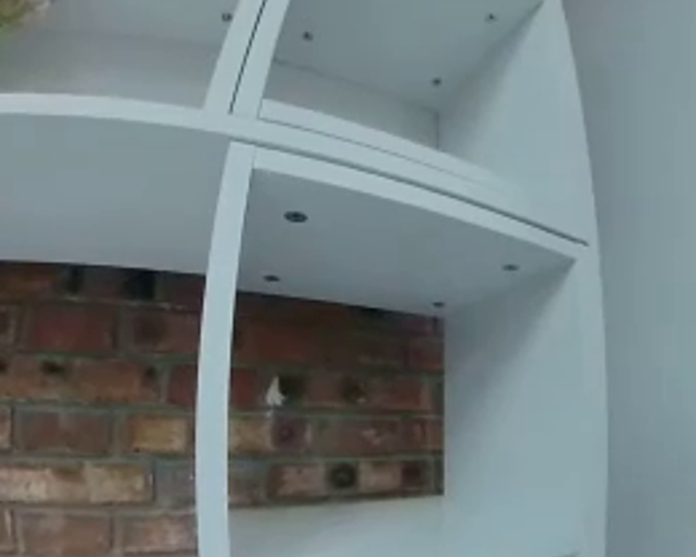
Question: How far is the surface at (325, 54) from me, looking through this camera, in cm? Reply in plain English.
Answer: Along the camera's viewing axis, the surface at (325, 54) is 55.7 cm out.

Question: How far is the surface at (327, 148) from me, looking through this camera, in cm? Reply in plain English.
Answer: Along the camera's viewing axis, the surface at (327, 148) is 25.8 cm out.

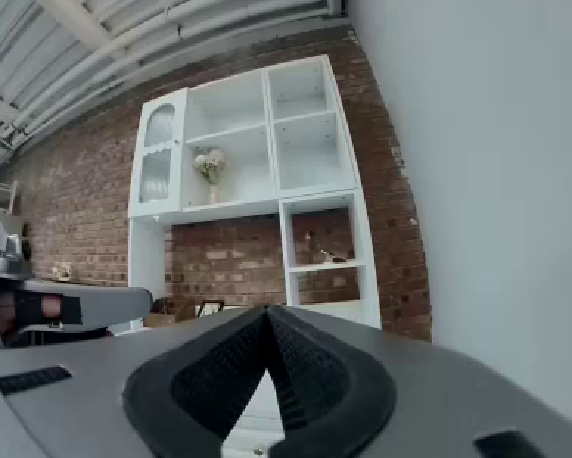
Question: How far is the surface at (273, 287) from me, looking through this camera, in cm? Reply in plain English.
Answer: Along the camera's viewing axis, the surface at (273, 287) is 107.1 cm out.

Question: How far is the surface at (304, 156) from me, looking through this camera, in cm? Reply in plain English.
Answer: Along the camera's viewing axis, the surface at (304, 156) is 104.9 cm out.

